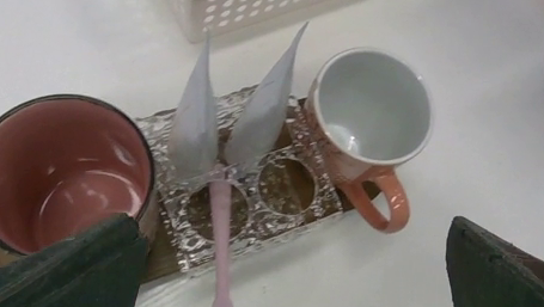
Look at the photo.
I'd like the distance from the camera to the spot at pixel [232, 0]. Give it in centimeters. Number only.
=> 41.4
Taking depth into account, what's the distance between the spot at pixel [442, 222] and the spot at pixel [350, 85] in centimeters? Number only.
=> 16.8
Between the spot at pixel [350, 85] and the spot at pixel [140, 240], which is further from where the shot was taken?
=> spot at pixel [350, 85]
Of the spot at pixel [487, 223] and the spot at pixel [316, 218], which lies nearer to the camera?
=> spot at pixel [316, 218]
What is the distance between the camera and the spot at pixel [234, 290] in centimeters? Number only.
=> 39.8
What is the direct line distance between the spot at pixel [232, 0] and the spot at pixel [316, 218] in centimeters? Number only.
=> 19.5
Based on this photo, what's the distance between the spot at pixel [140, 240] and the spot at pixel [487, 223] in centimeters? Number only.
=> 38.7
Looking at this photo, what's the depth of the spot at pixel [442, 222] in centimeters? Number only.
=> 44.9
